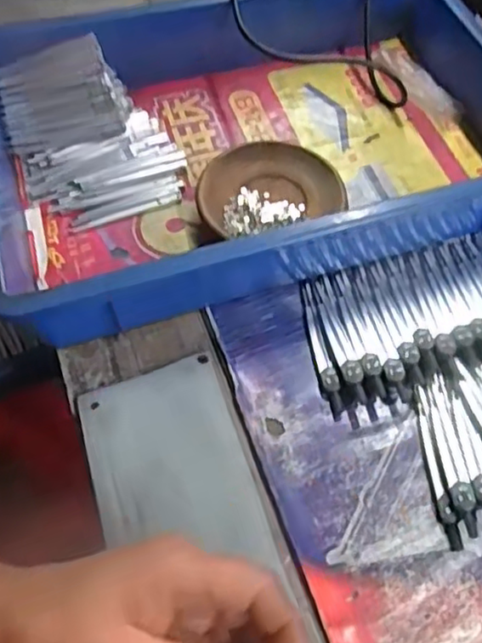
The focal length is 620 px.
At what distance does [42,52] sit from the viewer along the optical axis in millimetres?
539

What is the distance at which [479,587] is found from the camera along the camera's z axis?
0.363 m

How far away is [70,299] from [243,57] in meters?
0.325

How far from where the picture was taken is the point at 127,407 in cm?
42.6

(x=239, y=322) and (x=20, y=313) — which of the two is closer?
(x=20, y=313)

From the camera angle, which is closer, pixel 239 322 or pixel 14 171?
pixel 239 322

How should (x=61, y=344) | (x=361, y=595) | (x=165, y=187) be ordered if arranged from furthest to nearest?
(x=165, y=187) → (x=61, y=344) → (x=361, y=595)

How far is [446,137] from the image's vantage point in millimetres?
548

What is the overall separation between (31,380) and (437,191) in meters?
0.402

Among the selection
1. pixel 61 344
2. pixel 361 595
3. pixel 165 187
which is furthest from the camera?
pixel 165 187

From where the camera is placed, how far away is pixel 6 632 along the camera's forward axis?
0.261 meters

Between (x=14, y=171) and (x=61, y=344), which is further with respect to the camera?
(x=14, y=171)

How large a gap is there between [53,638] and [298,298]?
28.7cm

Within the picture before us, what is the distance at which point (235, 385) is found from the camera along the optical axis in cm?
43.6

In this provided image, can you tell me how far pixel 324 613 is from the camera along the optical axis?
0.360m

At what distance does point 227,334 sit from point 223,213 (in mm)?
97

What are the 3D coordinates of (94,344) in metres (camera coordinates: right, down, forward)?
(-0.101, 0.016, 0.457)

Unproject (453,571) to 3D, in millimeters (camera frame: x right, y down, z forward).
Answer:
(130, 153, 367)

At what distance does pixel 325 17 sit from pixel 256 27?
7.0cm

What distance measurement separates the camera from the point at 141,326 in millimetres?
460

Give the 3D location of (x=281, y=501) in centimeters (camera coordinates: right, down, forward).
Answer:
(2.8, 11.4, 39.6)

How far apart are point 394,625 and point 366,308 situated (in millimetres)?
219

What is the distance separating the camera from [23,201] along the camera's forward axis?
0.522m
